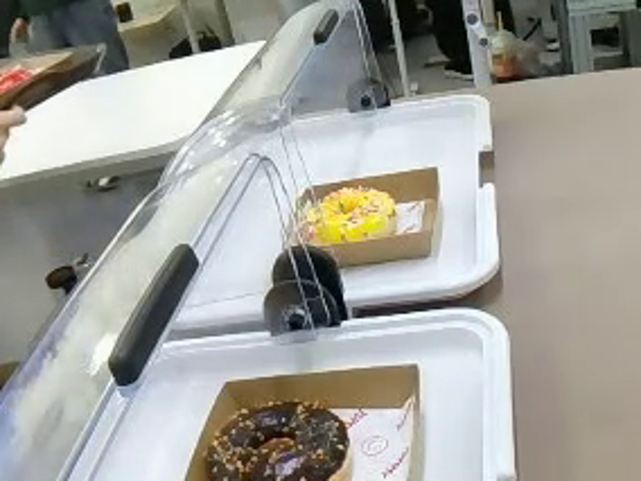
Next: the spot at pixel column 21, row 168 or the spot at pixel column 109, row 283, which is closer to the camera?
the spot at pixel column 109, row 283

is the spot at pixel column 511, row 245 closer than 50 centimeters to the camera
no

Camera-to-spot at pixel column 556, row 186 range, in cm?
approx. 79.7 centimeters

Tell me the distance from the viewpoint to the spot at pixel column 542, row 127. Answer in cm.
approx. 93.3 centimeters

